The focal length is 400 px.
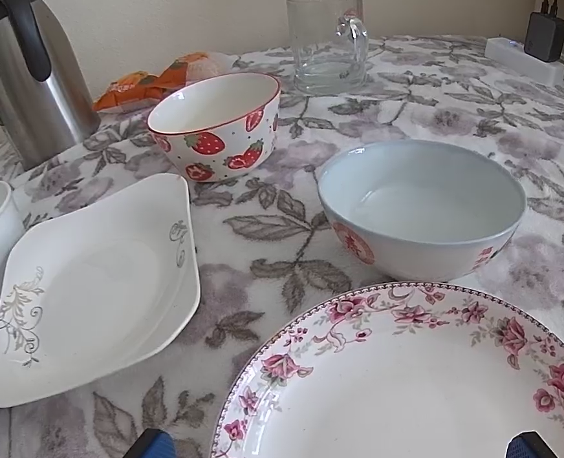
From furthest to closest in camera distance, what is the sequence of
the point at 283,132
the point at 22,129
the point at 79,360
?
the point at 22,129 → the point at 283,132 → the point at 79,360

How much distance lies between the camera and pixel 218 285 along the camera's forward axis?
248 millimetres

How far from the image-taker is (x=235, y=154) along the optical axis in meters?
0.306

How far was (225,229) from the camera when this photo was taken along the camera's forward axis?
0.933 ft

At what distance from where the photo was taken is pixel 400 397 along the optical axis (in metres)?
0.173

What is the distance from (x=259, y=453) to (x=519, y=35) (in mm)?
794

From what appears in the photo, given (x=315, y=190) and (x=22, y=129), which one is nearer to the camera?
(x=315, y=190)

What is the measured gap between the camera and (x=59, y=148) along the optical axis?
1.481ft

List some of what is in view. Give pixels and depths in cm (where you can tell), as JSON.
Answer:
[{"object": "pale blue bowl", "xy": [421, 210], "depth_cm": 23.9}, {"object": "strawberry bowl", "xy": [217, 126], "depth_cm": 28.1}, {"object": "glass mug", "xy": [327, 42]}, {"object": "round rose-rimmed plate", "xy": [414, 442], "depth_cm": 15.4}, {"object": "steel thermos jug", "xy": [30, 68]}]

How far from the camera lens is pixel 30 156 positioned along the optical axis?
44.6 cm

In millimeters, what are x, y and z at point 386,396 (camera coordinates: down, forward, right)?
(80, 175, 50)

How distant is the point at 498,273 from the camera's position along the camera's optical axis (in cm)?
21.9

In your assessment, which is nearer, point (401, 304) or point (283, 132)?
point (401, 304)

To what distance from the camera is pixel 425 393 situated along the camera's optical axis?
17.1 centimetres

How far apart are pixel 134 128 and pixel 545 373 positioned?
46.0 centimetres

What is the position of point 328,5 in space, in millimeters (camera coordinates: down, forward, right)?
(-234, 362, 38)

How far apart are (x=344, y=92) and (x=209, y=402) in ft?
1.160

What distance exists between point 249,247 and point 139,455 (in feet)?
0.630
